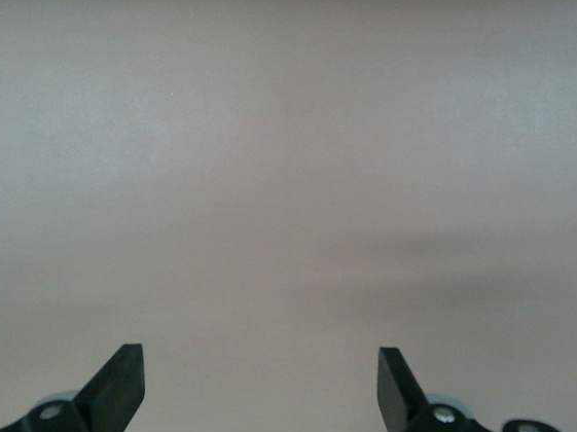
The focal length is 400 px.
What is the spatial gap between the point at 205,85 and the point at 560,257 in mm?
560

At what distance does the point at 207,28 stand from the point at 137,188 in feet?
0.77

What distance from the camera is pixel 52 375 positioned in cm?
58.1

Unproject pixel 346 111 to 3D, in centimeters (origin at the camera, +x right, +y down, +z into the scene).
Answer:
(7.8, -14.2, 53.8)

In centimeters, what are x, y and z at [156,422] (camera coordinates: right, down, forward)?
(-19.6, 30.8, 59.5)

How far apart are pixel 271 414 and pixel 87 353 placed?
0.927ft

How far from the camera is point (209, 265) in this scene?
56.3cm

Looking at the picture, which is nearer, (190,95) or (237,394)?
(190,95)

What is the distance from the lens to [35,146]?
0.54m

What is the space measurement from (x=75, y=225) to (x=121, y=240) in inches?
2.61

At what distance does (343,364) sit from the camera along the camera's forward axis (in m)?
0.59

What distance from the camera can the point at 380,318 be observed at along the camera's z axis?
0.58 m

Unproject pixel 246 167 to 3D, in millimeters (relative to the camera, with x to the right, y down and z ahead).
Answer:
(-58, -67, 545)

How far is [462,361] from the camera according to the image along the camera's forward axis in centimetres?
59.2

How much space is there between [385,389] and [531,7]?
59.2 centimetres

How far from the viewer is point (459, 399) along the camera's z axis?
600 millimetres

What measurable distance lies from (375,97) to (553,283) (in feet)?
1.24

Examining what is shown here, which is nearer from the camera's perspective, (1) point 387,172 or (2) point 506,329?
(1) point 387,172

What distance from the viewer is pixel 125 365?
133mm

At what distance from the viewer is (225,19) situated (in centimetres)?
51.7
